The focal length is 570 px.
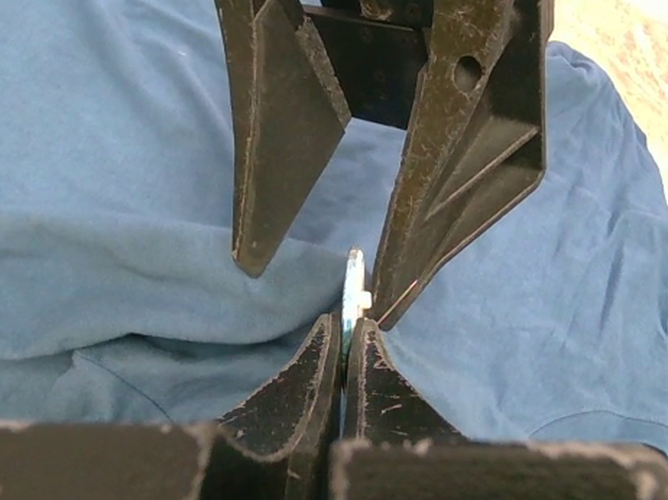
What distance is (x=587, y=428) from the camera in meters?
0.301

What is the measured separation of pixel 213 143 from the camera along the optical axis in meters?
0.323

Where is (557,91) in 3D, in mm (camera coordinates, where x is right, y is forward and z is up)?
(176, 437, 125)

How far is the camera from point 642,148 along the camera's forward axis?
45.2cm

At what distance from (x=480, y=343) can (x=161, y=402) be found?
173 mm

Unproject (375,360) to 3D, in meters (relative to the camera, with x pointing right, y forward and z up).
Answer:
(0.008, 0.112, -0.022)

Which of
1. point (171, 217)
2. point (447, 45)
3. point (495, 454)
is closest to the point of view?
point (495, 454)

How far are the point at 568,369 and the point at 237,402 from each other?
0.633ft

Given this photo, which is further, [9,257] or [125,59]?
[125,59]

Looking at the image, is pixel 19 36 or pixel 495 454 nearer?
pixel 495 454

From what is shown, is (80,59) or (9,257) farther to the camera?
(80,59)

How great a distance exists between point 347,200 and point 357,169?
2.6 cm

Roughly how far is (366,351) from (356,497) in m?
0.087

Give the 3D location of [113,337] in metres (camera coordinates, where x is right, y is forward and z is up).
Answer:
(-0.086, 0.228, -0.035)

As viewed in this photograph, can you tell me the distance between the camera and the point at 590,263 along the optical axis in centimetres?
36.6

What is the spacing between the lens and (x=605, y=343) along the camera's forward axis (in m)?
0.336

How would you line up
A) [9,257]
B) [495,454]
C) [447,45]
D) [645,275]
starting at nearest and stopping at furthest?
1. [495,454]
2. [447,45]
3. [9,257]
4. [645,275]

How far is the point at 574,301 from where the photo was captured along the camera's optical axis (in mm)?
347

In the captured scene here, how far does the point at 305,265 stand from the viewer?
263 millimetres

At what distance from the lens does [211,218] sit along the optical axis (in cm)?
30.3

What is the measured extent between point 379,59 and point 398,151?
18.0 centimetres

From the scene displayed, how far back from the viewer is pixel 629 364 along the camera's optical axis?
333 mm

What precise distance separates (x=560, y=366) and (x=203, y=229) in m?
0.213
